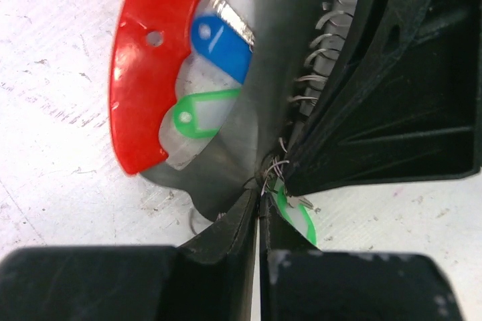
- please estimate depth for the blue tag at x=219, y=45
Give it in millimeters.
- 137 millimeters
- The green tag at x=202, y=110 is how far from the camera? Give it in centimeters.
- 14.7 centimeters
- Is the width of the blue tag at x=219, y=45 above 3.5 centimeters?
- no
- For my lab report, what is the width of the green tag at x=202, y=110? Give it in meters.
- 0.028 meters
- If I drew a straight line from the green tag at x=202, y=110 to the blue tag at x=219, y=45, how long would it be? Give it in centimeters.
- 3.2 centimeters
